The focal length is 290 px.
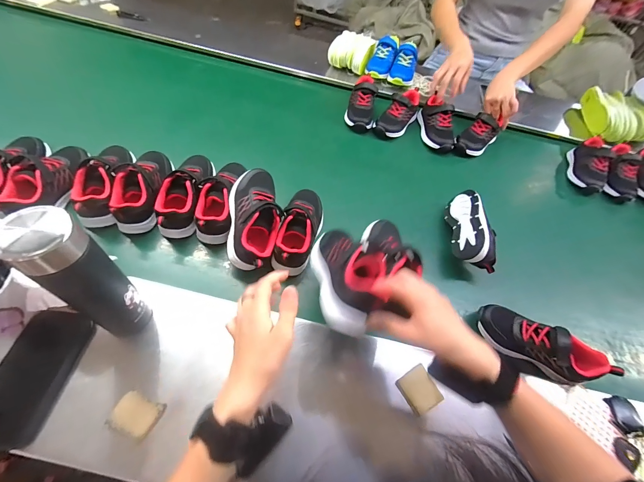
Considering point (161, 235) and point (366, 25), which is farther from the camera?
point (366, 25)

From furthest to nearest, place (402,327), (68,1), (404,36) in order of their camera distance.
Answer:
(404,36), (68,1), (402,327)

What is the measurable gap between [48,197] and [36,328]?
23.9 cm

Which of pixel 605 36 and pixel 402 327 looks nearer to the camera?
pixel 402 327

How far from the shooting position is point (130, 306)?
39.0cm

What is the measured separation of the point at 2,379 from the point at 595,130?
1493 millimetres

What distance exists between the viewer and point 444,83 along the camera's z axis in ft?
2.691

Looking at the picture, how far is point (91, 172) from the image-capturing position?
0.544 meters

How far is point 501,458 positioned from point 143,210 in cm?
60.5

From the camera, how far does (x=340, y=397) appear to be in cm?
51.9

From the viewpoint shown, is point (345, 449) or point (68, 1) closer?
point (345, 449)

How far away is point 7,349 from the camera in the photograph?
15.27 inches

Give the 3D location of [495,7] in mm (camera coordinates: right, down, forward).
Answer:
(523, -707, 870)

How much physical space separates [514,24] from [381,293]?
105.5cm

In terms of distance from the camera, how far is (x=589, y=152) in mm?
773

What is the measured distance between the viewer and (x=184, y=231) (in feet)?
1.822

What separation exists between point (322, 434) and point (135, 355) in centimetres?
33.5

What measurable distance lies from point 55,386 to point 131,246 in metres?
0.242

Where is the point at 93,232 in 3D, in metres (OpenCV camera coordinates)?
(-0.426, -0.016, 0.538)

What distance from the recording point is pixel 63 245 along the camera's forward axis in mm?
277

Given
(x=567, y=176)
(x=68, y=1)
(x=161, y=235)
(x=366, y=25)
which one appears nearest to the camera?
(x=161, y=235)

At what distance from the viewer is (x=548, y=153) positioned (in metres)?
0.855

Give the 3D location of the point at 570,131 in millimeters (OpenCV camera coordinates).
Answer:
(822, -364, 955)
